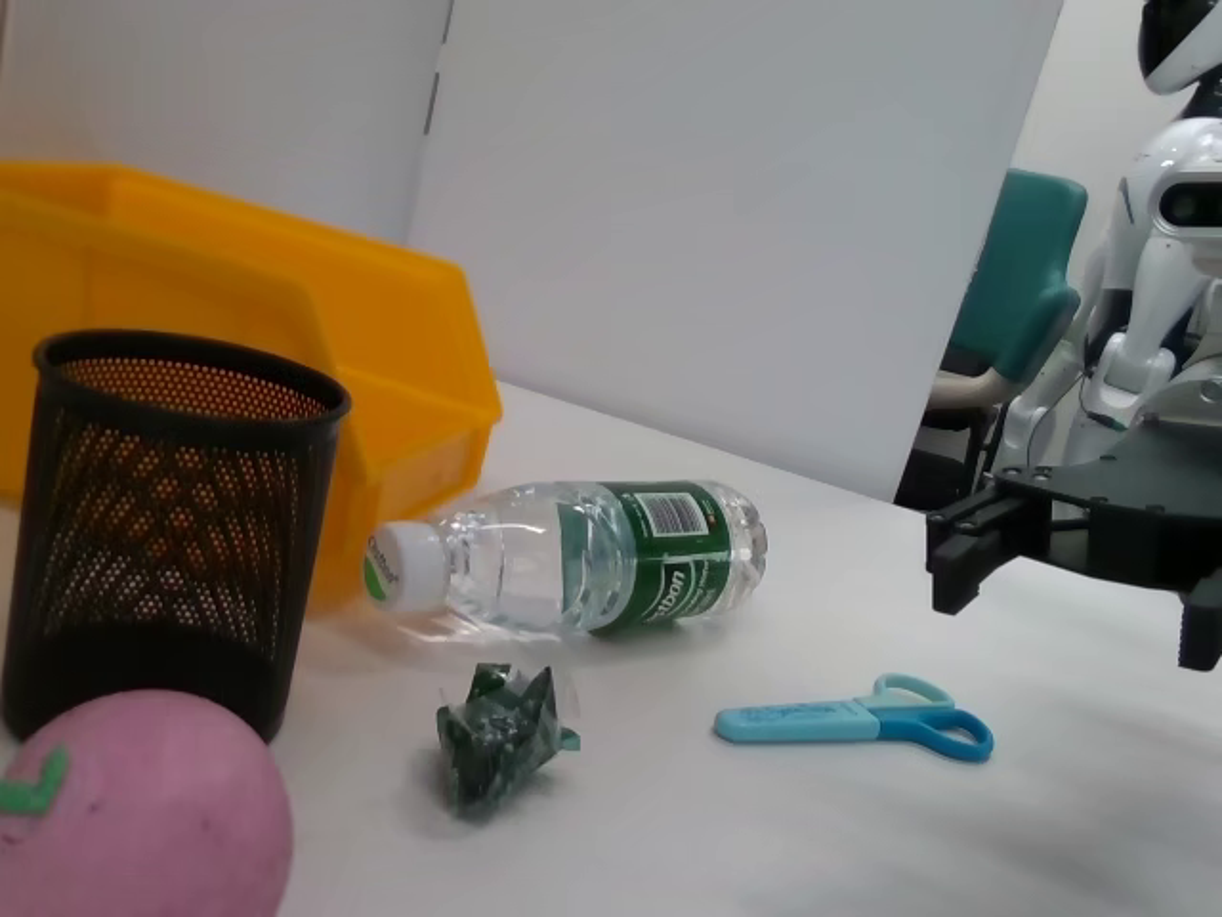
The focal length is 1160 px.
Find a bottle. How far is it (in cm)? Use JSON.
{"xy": [600, 558], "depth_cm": 43.9}
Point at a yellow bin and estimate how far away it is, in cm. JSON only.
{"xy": [107, 247], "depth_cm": 41.4}
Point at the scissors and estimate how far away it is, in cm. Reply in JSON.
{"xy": [905, 707], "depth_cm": 45.9}
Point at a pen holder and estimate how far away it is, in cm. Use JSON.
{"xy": [180, 463], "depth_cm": 29.2}
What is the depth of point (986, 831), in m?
0.40
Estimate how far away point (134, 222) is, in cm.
54.9
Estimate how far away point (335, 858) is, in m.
0.30
